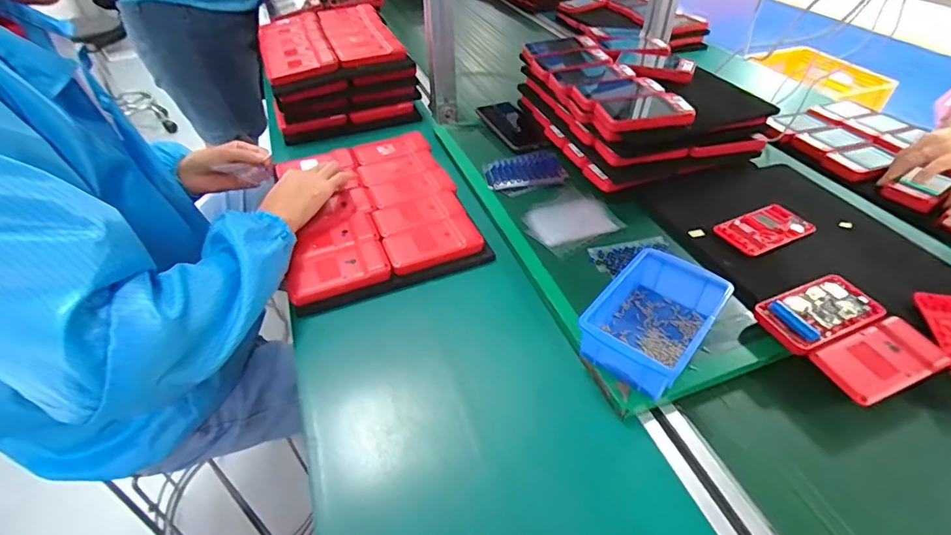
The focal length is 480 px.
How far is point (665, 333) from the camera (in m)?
0.45
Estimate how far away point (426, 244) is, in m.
0.60
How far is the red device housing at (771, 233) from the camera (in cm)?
60.3
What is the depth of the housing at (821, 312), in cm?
49.5
